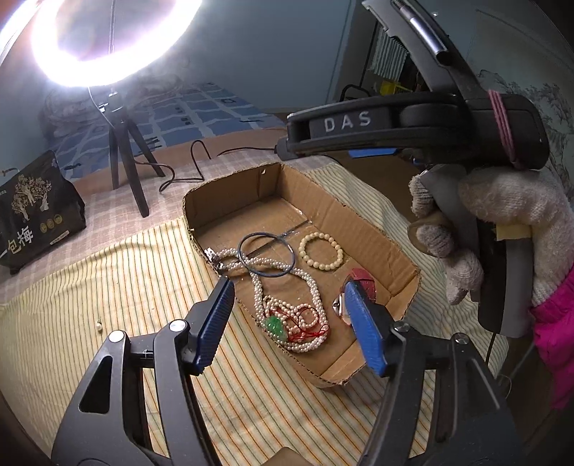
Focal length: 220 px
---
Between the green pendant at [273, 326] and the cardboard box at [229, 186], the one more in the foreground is the green pendant.
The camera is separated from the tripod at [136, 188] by two hundred ninety-one millimetres.
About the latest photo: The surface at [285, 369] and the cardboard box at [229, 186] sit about two hundred thirty-eight millimetres from each other.
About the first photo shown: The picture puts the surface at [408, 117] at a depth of seventy millimetres.
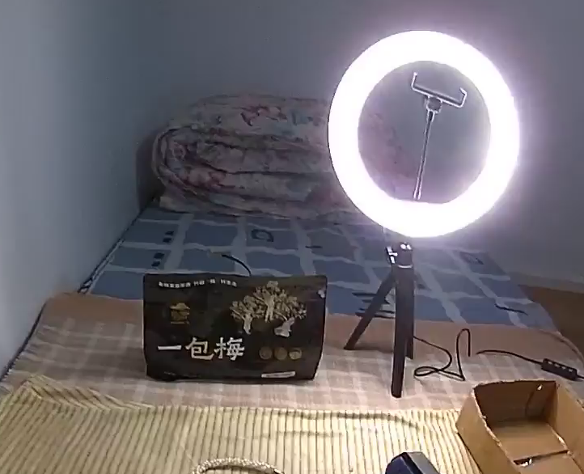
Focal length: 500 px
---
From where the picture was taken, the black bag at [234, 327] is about six hundred thirty-three millimetres away.
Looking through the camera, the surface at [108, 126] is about one thousand thirty-four millimetres away.
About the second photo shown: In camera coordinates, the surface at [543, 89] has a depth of one thousand eight hundred seventy-four millimetres.
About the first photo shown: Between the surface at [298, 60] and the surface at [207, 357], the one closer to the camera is the surface at [207, 357].
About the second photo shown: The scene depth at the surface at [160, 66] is one thousand five hundred fifty millimetres.
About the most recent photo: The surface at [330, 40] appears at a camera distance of one thousand seven hundred seventy-six millimetres.
